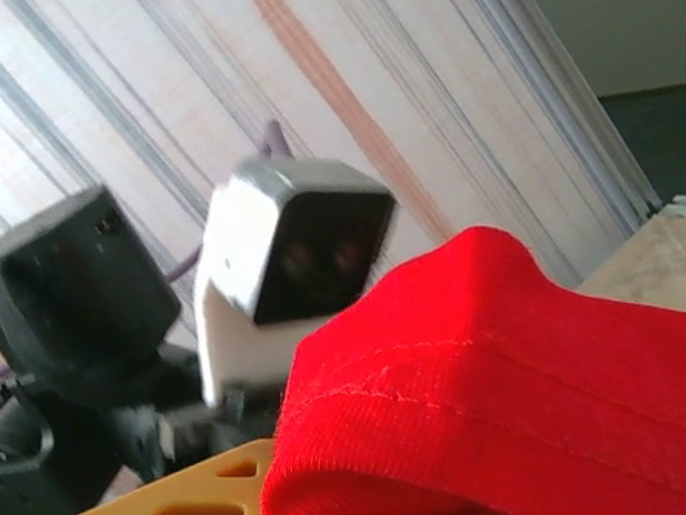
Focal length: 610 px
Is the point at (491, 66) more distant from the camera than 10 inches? Yes.
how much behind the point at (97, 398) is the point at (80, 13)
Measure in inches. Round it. 17 inches.
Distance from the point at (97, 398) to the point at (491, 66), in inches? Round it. 28 inches.
